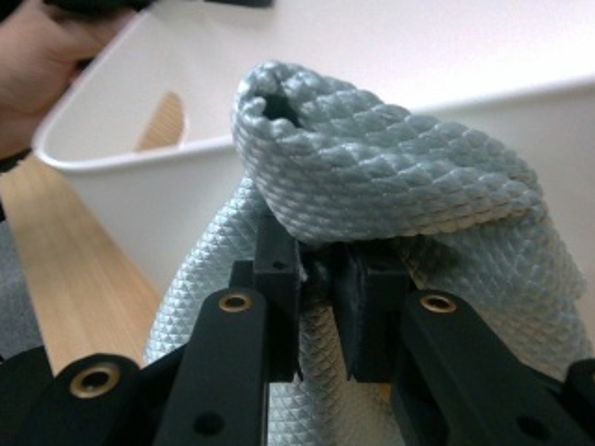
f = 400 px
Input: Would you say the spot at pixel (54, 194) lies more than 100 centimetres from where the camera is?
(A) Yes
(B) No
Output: B
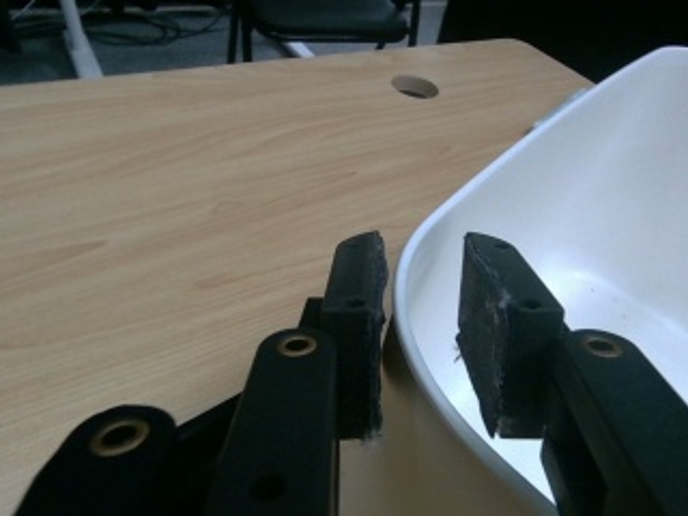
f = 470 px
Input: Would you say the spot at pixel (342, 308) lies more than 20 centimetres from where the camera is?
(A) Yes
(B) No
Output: B
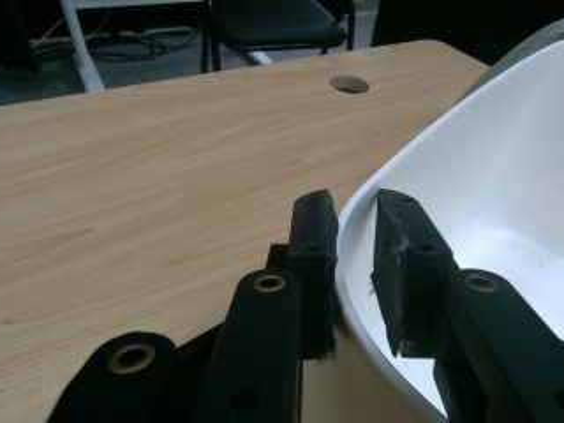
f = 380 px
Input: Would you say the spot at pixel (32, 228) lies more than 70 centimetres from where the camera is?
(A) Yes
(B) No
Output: B
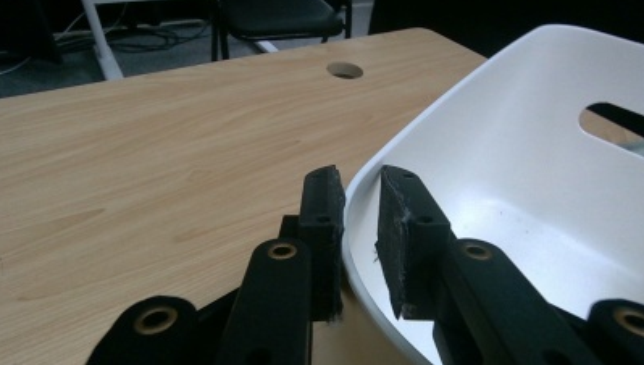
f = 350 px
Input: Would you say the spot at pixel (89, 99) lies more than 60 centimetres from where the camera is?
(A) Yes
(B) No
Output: B
